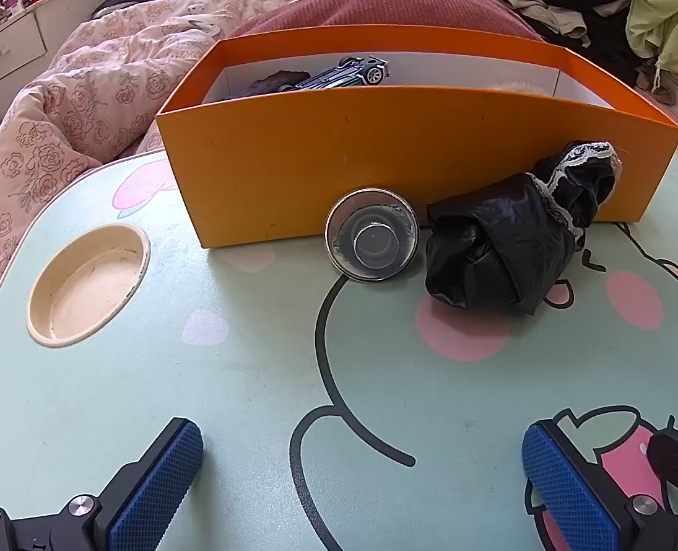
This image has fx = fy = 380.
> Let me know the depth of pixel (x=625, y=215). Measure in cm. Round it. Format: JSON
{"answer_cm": 17}
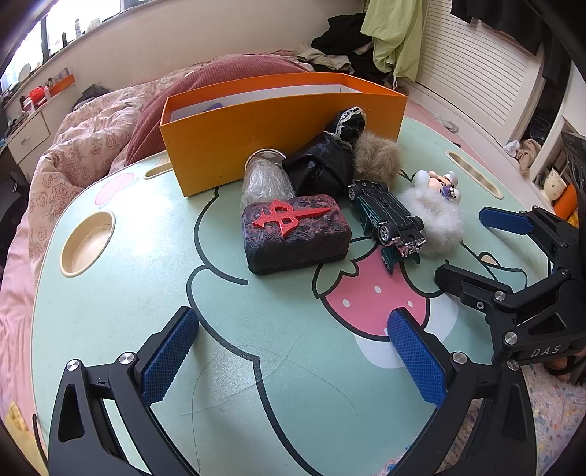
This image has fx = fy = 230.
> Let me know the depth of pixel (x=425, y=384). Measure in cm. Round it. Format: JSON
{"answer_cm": 6}
